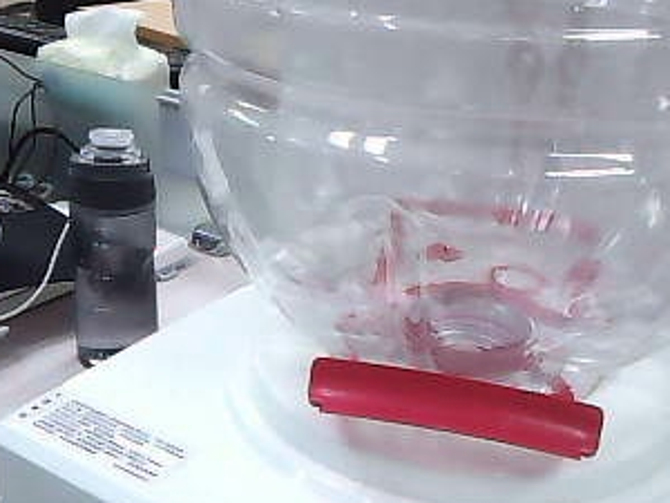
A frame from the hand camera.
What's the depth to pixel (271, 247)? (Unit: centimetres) 37.5 centimetres
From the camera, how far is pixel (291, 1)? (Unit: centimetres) 32.2 centimetres
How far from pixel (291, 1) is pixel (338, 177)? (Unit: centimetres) 5.7 centimetres
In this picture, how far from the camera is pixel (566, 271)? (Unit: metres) 0.339 metres
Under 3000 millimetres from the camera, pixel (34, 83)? Yep
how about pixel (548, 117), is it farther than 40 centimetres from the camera Nope
